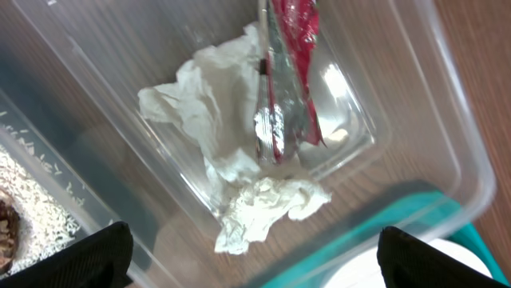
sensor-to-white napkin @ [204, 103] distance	0.160 m
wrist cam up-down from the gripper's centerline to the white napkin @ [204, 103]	Up 0.024 m
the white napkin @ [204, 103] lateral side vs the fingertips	Left
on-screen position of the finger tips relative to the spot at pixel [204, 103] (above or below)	Below
